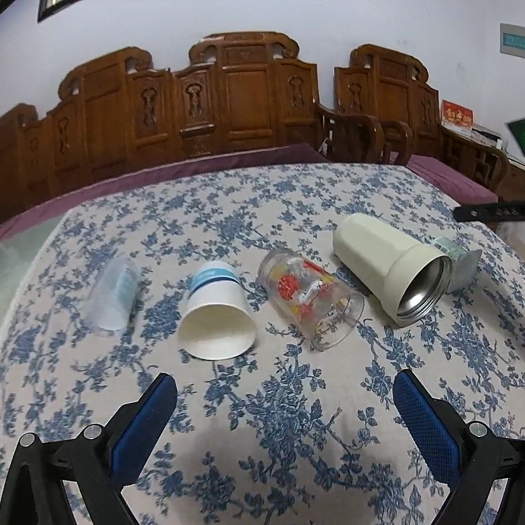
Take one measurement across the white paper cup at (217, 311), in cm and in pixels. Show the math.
True size ≈ 5.9 cm
Edges: (187, 303), (253, 321)
Apparent size = sqrt((253 - 187)^2 + (321 - 303)^2) = 68 px
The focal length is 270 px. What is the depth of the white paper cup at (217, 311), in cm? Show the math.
Distance = focal length * true size / apparent size = 270 * 5.9 / 68 = 23.4 cm
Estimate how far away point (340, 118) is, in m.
0.885
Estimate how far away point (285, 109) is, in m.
1.072
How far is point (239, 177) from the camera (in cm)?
58.2
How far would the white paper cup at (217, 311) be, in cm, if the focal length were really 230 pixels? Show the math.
Distance = focal length * true size / apparent size = 230 * 5.9 / 68 = 20.0 cm
